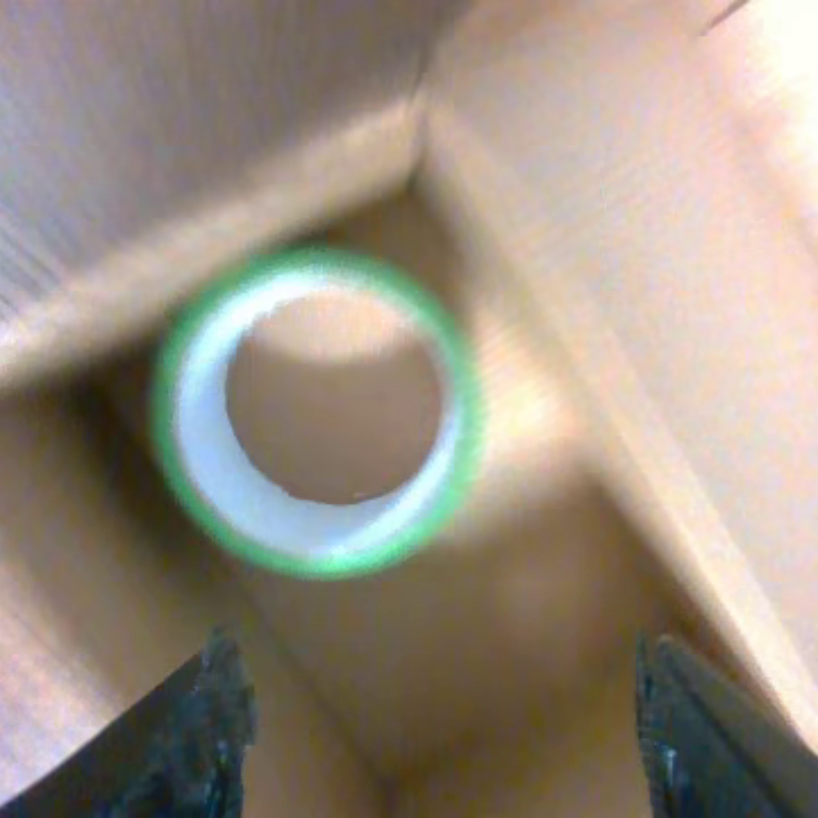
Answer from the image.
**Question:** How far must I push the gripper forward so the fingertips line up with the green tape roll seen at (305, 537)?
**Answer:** 11.4cm

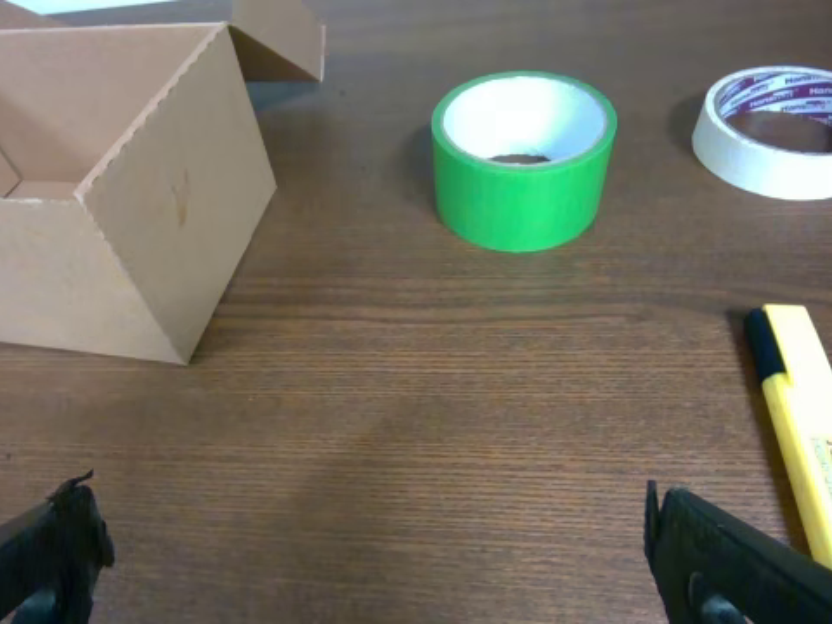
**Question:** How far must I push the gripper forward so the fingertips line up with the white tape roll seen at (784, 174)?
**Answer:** 21.5cm

